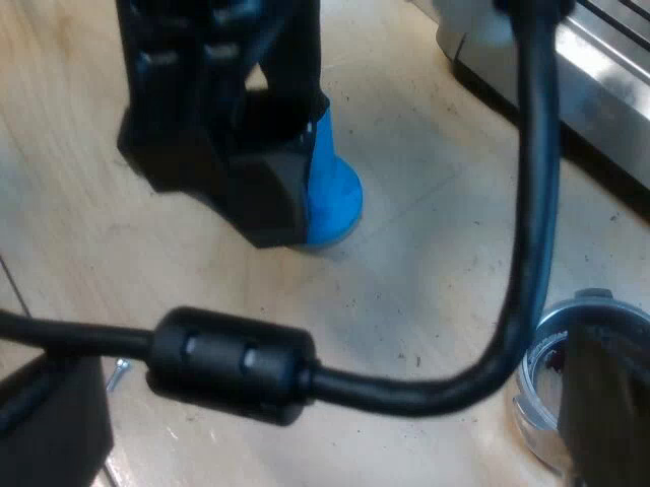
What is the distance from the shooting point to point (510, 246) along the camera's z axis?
0.934 feet

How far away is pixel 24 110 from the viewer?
1.087ft

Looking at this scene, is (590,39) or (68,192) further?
(68,192)

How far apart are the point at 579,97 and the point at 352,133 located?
0.354 feet

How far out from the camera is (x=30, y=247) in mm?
288

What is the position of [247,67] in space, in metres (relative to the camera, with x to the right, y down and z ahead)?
(-0.021, -0.046, 0.154)

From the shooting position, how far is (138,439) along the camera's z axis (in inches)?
9.53

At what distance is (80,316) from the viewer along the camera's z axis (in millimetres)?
270

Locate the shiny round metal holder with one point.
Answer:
(538, 375)

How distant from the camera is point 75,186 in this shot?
0.305m

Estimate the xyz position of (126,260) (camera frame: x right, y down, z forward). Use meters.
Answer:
(-0.094, 0.003, 0.284)

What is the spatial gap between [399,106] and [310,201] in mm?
93

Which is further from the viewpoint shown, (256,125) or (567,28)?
(567,28)

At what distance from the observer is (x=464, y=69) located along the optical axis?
332 mm

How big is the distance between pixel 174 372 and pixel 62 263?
0.627 ft

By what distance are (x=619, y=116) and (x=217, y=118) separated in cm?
19.2

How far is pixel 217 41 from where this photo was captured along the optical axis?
0.149 metres

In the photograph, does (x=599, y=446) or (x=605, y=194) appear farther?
(x=605, y=194)
